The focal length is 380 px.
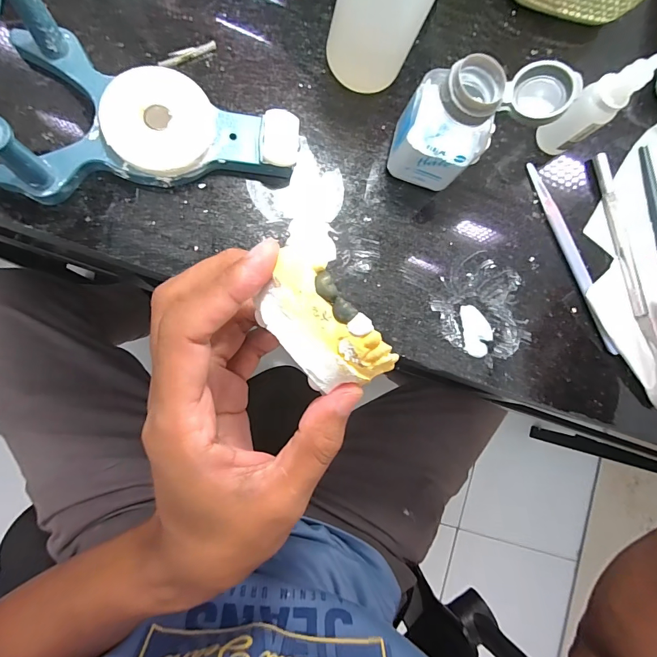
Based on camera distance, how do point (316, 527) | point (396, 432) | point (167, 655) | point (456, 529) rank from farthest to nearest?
point (456, 529), point (396, 432), point (316, 527), point (167, 655)

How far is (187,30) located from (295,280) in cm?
19.2

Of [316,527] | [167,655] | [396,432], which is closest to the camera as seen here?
[167,655]

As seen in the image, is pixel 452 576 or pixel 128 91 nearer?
pixel 128 91

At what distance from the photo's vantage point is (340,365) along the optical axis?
0.469 feet

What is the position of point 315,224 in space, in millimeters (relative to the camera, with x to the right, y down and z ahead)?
(-8, -63, 226)

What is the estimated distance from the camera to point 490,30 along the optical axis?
0.26m

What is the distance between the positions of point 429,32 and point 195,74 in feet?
0.52

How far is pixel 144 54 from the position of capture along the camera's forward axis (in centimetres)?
21.5

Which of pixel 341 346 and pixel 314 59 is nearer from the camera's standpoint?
pixel 341 346

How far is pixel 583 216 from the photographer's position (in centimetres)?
26.2

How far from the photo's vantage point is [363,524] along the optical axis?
46.0cm

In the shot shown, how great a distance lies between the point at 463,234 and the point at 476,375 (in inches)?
3.60

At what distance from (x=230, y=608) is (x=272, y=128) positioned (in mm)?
348

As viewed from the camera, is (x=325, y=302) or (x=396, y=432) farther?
(x=396, y=432)

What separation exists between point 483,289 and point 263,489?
180 millimetres

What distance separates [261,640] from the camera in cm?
27.0

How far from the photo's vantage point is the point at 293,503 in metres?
0.15

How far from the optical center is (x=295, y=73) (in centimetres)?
23.1

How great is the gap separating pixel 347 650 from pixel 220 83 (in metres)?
0.40

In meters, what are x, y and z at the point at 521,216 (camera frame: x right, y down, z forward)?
(0.130, -0.075, 0.252)

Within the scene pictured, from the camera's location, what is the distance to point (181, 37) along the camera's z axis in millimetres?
219

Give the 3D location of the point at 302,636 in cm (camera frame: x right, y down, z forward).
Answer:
(-2.0, 23.8, 29.0)
